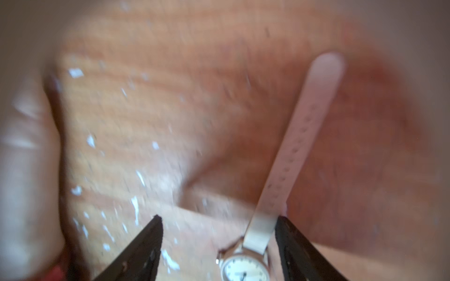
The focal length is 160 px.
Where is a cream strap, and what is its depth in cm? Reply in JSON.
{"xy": [327, 69], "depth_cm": 7.6}
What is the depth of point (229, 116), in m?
0.090
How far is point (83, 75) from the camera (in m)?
0.103
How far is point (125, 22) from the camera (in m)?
0.091
